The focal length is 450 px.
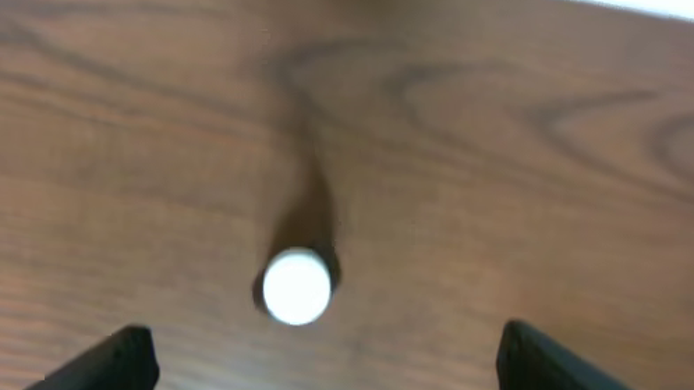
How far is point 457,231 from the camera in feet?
1.064

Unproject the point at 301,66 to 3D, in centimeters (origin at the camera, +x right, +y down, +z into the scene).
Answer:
(-3.3, -9.4, 32.8)

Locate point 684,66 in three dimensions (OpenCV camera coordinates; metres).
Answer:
(0.258, -0.099, 0.359)

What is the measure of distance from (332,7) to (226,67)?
91 mm

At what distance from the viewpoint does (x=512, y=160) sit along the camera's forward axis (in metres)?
0.335

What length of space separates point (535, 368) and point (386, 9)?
311mm

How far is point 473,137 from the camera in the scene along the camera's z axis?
0.334 m

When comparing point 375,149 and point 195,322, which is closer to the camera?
point 195,322

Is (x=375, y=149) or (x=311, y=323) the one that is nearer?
(x=311, y=323)

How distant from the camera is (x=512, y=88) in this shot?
1.124ft

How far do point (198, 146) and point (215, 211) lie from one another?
0.047m

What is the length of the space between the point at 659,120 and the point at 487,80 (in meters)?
0.134

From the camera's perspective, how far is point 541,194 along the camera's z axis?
33.4cm

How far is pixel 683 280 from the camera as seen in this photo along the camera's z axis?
0.338m

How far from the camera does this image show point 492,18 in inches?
13.71

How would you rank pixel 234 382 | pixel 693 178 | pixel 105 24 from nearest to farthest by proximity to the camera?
pixel 234 382, pixel 105 24, pixel 693 178

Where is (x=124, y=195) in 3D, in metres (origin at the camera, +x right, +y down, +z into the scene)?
(-0.154, 0.001, 0.303)

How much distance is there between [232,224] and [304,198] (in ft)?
0.174

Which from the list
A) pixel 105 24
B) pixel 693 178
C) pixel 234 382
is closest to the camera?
pixel 234 382

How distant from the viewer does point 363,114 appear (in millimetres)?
328

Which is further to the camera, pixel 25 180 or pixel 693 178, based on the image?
pixel 693 178

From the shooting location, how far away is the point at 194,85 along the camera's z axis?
0.317 meters

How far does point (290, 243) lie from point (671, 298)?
10.71 inches
